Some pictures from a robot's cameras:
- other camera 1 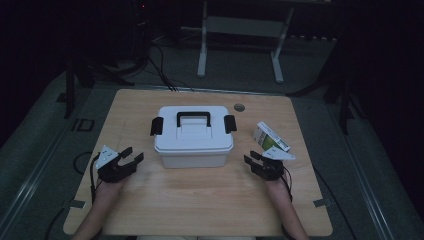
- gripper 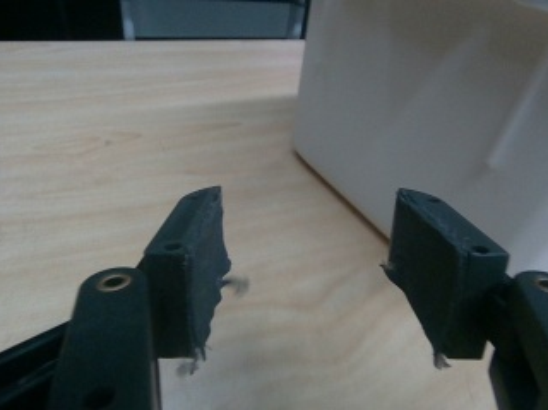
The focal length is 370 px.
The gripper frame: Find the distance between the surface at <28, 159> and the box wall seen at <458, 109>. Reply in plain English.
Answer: Straight-line distance, the surface at <28, 159> to the box wall seen at <458, 109>: 22.2 cm.
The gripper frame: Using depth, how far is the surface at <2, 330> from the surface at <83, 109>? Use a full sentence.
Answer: distance from the surface at <2, 330> to the surface at <83, 109> is roughly 17.6 cm
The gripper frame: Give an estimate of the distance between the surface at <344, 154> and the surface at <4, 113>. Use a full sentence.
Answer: The distance of the surface at <344, 154> from the surface at <4, 113> is about 22.5 cm.
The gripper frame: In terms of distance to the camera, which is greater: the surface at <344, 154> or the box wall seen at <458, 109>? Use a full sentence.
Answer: Between the box wall seen at <458, 109> and the surface at <344, 154>, the one that lies farther from the camera is the surface at <344, 154>.
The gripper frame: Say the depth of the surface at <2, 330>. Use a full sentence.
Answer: Seen from the camera, the surface at <2, 330> lies at a depth of 13.2 cm.
